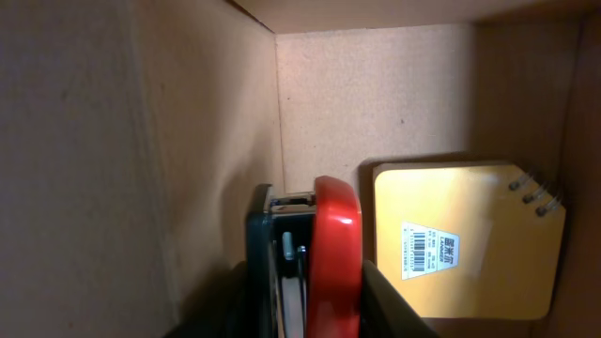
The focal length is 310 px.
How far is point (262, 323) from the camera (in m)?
0.07
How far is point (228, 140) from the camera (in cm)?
9.1
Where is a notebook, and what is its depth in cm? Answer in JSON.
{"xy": [470, 220], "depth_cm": 13.7}
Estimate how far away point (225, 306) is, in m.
0.07
